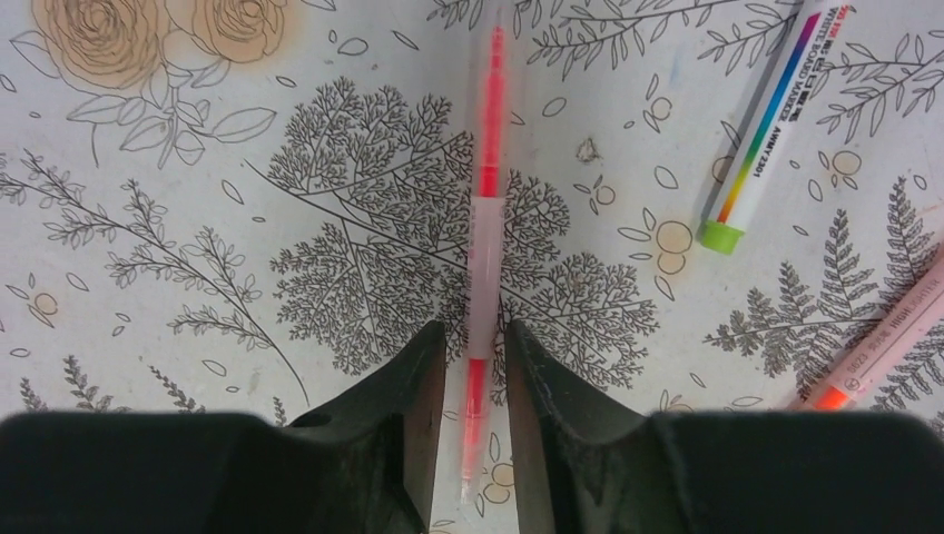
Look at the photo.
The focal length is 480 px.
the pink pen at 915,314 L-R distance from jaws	Right by 13 cm
